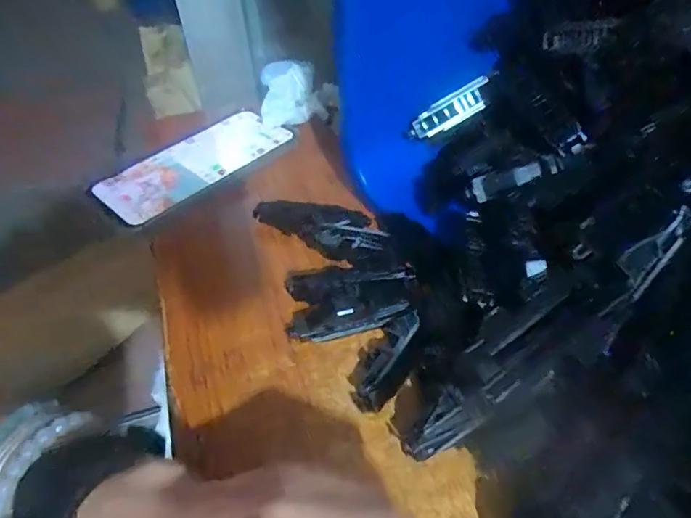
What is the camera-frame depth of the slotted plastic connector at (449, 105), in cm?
36.6
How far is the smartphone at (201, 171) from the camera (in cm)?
41.3
